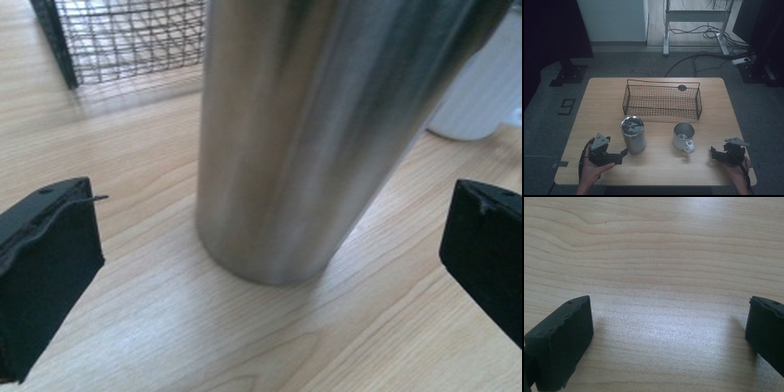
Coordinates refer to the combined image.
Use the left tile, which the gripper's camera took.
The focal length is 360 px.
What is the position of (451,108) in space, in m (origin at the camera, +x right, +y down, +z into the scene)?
(0.145, -0.067, 0.274)

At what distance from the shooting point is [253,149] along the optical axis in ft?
0.401

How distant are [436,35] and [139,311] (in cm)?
16.5

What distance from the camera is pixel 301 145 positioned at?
0.114m

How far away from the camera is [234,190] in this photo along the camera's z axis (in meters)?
0.144

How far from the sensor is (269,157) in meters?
0.121

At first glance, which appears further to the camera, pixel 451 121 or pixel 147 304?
pixel 451 121

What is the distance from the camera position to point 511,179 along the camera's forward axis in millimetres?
278

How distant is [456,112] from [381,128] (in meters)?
0.205

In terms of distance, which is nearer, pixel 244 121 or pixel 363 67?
pixel 363 67

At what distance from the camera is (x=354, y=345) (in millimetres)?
181

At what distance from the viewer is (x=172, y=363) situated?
161mm

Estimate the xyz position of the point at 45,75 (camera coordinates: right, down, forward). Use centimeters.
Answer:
(-16.4, -9.1, 26.1)

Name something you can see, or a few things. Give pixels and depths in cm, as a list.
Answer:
- mug [498, 80]: 24.9 cm
- tumbler [310, 139]: 11.1 cm

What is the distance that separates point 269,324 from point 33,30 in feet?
1.009

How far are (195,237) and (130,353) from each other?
0.223ft

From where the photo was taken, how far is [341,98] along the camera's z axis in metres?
0.099

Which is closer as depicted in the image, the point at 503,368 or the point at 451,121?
the point at 503,368
